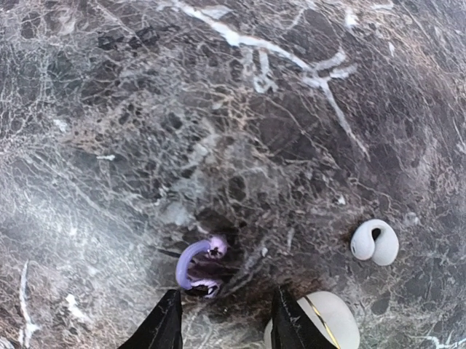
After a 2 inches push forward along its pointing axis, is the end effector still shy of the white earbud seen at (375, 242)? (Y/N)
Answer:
N
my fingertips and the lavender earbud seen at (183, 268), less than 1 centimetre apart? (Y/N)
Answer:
N
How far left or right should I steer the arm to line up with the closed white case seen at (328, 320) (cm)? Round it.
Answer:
That's 5 centimetres to the right.
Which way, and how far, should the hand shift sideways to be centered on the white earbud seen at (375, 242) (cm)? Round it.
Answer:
Around 8 centimetres to the right.
